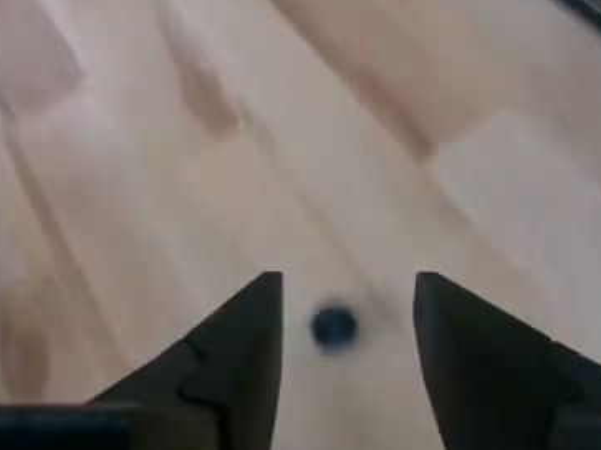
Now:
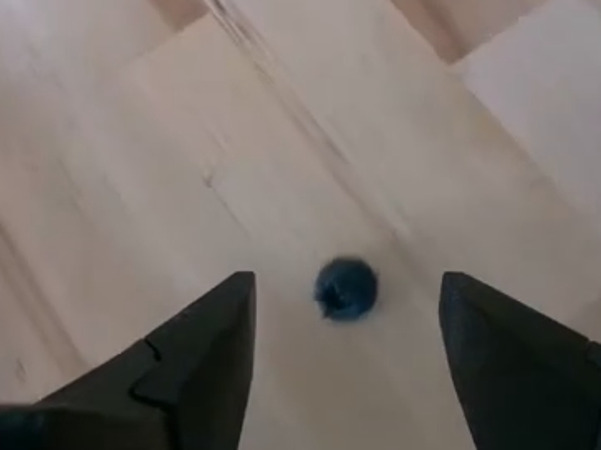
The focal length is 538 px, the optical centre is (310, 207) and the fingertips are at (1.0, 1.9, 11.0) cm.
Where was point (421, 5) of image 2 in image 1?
[397, 119]
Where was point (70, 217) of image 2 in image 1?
[131, 271]
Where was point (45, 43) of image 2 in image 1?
[122, 148]
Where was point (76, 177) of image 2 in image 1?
[138, 243]
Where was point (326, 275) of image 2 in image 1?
[319, 319]
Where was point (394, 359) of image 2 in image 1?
[371, 386]
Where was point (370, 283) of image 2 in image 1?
[352, 326]
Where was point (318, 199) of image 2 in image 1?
[315, 260]
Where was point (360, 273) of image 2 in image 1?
[344, 318]
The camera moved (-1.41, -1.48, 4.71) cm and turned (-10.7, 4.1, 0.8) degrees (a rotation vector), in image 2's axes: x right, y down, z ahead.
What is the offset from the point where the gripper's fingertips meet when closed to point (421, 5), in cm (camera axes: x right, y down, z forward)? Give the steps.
Match in image 1: (397, 119)
Lens distortion: small
With the camera's turn undone = (397, 119) rotated by (10.7, -4.1, -0.8) degrees = (359, 12)
Disparity in x = 359 - 421 = -62 px
Pixels from centre = 359 - 310 = 49 px
Depth = (focal length * move right - pixels from centre * move ahead) / disparity = (538 * (-1.41) - 49 * 4.71) / (-62) = (-758.58 - 230.79) / (-62) = -989.37 / (-62) = 16.0 cm
Right of the camera = (x - centre x) * depth / focal length = (421 - 310) * 16.0 / 538 = 3.3 cm
Down from the camera = (y - centre y) * depth / focal length = (5 - 207) * 16.0 / 538 = -6.0 cm
Offset = (right, down, depth) - fingertips = (3.3, -6.0, 16.0) - (1.0, 1.9, 11.0) = (2.3, -7.9, 5.0) cm
Between the fingers? no
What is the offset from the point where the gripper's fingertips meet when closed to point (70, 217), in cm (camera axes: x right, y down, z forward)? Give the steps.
Match in image 1: (131, 271)
Lens distortion: small
With the camera's turn undone = (131, 271) rotated by (10.7, -4.1, -0.8) degrees = (88, 173)
Disparity in y = 173 - 217 = -44 px
Pixels from centre = 173 - 207 = -34 px
Depth = (focal length * move down - pixels from centre * move ahead) / disparity = (538 * (-1.48) - (-34) * 4.71) / (-44) = (-796.24 - (-160.14)) / (-44) = -636.1 / (-44) = 14.5 cm
Right of the camera = (x - centre x) * depth / focal length = (70 - 310) * 14.5 / 538 = -6.5 cm
Down from the camera = (y - centre y) * depth / focal length = (217 - 207) * 14.5 / 538 = 0.3 cm
Offset = (right, down, depth) - fingertips = (-6.5, 0.3, 14.5) - (1.0, 1.9, 11.0) = (-7.5, -1.6, 3.5) cm
Between the fingers? no
